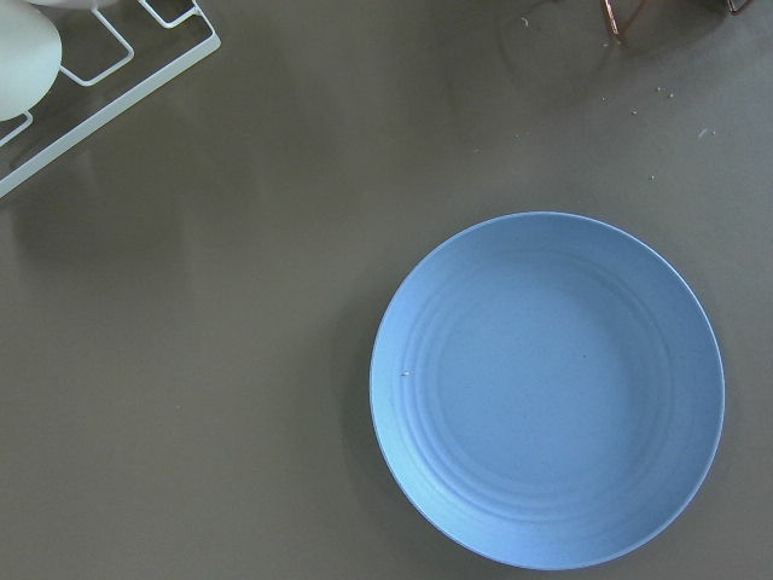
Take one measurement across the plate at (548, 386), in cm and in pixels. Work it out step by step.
True size: about 22.7 cm
Edges: (371, 391), (724, 391)
Size in pixels = 724 - 371 = 353 px
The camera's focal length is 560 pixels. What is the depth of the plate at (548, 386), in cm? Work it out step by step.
Distance from the camera = focal length * true size / size in pixels = 560 * 22.7 / 353 = 36.0 cm
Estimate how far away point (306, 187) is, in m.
0.40
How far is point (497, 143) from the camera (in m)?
0.40
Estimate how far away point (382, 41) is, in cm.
41.3
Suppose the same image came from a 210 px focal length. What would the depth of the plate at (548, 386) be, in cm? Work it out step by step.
Distance from the camera = focal length * true size / size in pixels = 210 * 22.7 / 353 = 13.5 cm
